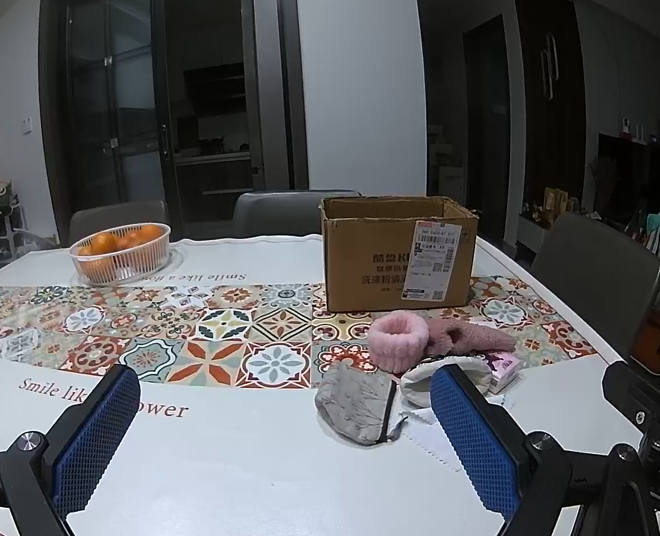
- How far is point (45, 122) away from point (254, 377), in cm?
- 210.5 cm.
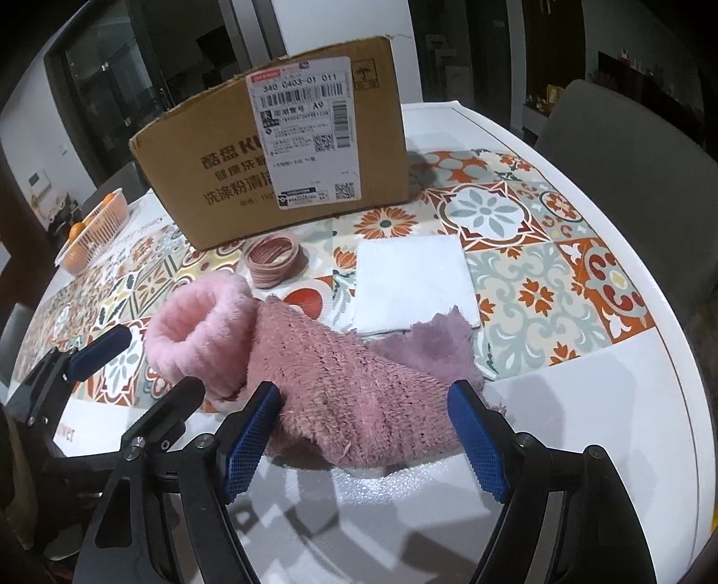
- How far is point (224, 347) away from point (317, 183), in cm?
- 15.2 cm.
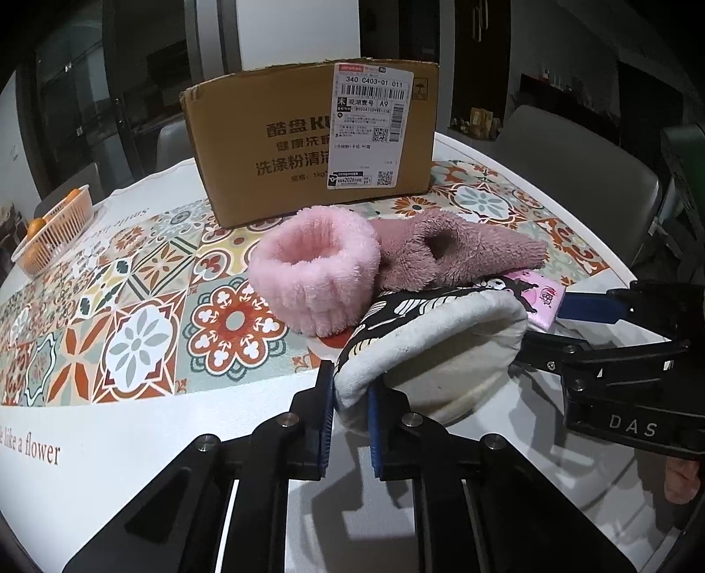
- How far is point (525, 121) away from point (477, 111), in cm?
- 198.3 cm.
